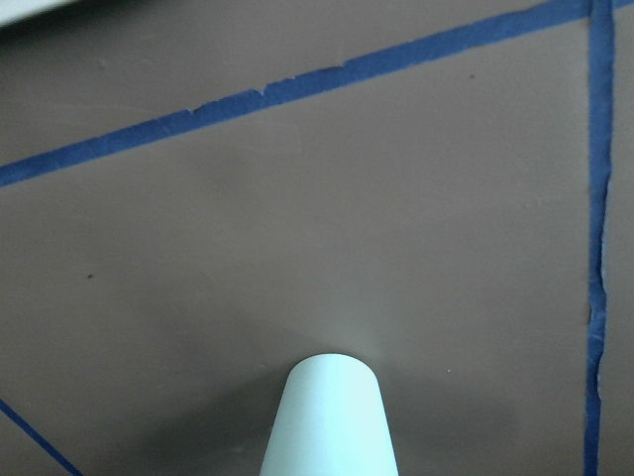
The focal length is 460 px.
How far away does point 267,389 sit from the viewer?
12.03 inches

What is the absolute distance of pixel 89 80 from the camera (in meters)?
0.197

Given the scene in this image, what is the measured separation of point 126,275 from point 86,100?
0.098 meters

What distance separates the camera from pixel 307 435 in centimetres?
21.8

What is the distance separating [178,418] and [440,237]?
22.9cm

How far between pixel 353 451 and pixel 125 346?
0.533 feet

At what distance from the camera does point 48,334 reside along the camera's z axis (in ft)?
0.946

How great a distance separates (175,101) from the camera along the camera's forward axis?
0.200 meters

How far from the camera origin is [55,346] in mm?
295

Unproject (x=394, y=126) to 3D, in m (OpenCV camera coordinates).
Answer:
(0.034, -0.050, 0.200)

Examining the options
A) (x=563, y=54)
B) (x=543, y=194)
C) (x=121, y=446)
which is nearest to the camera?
(x=563, y=54)

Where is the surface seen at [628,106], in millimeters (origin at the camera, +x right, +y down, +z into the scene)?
(129, -55, 190)

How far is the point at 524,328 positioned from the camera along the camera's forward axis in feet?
0.858

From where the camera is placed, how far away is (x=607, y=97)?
0.617 ft

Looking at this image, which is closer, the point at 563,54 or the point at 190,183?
the point at 563,54

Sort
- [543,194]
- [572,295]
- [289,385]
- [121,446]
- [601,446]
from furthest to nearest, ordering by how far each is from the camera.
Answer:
[121,446]
[601,446]
[289,385]
[572,295]
[543,194]

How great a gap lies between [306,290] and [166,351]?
0.105 meters

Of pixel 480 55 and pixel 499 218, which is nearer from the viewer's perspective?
pixel 480 55

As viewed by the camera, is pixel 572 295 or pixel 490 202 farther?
pixel 572 295

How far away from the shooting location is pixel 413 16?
0.176 metres

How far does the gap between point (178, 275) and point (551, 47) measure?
20.7 cm

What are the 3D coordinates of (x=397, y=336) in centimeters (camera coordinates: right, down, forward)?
(4.7, 5.6, 27.1)

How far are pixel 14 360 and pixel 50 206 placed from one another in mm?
136
